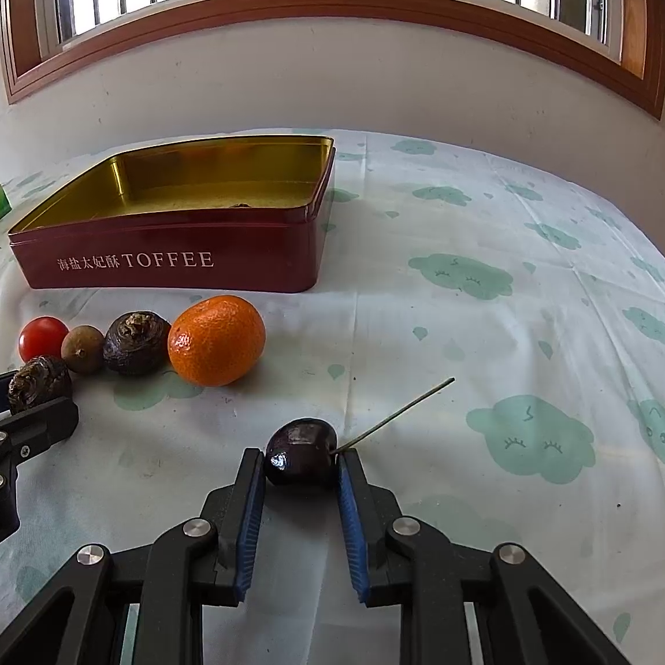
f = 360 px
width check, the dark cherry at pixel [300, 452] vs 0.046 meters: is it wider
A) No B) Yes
A) No

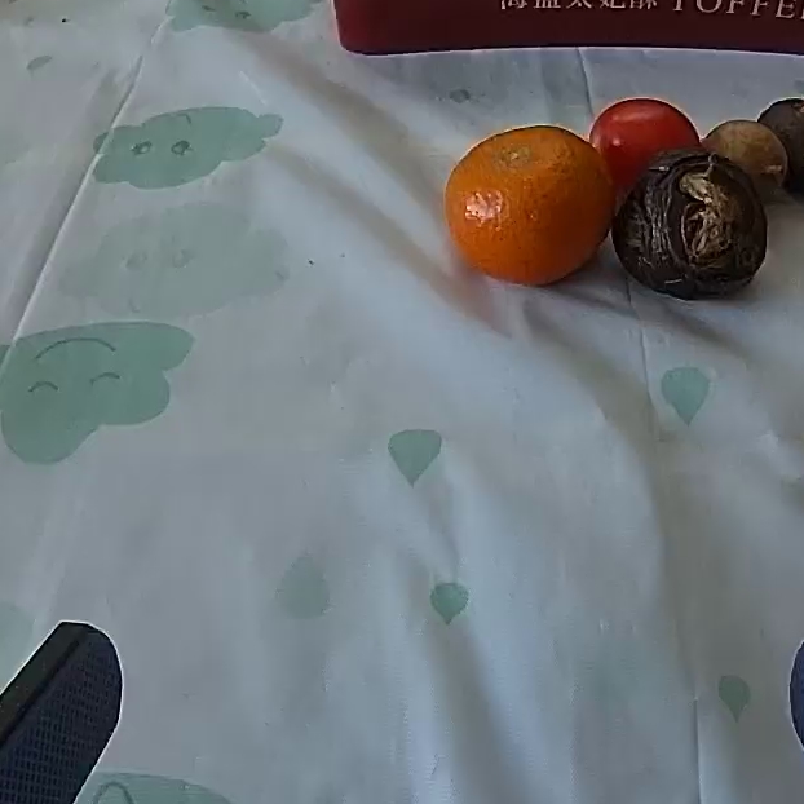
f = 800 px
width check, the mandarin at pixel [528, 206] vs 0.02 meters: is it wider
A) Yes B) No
A) Yes

